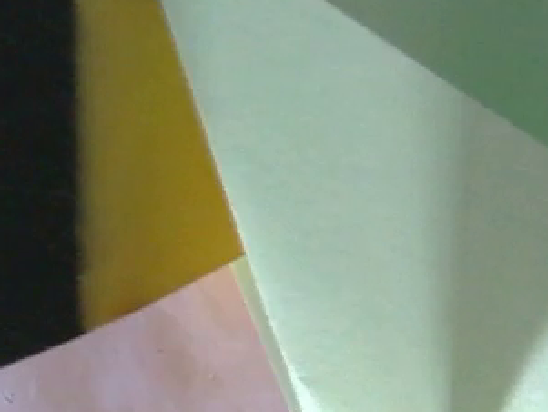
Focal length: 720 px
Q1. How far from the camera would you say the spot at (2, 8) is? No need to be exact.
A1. 3 in

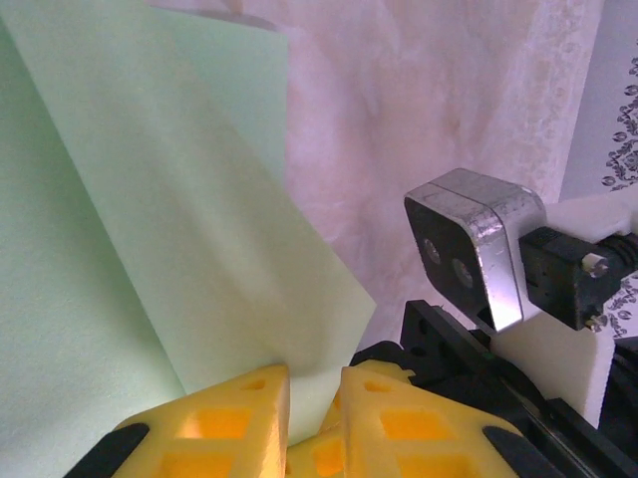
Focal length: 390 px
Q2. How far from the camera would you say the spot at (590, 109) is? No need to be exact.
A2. 21 in

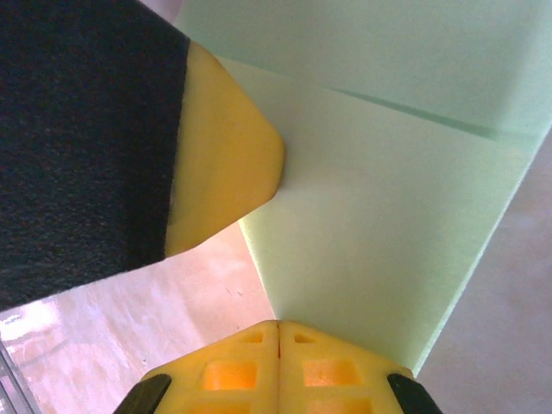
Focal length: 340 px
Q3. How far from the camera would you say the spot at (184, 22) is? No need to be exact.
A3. 4 in

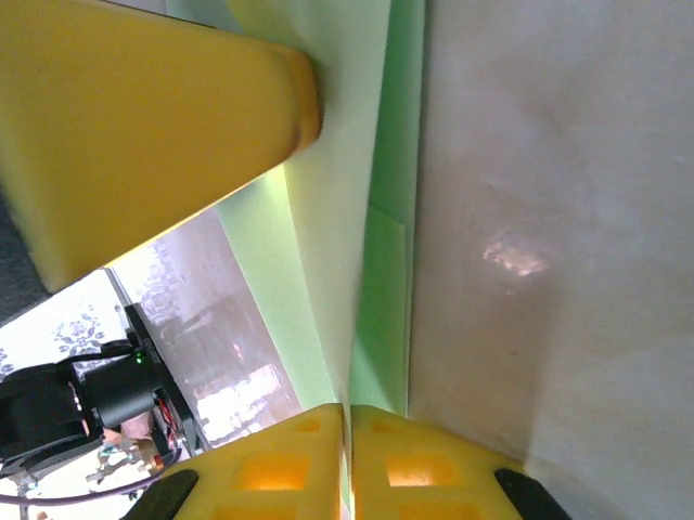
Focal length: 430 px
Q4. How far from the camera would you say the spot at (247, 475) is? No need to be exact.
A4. 3 in

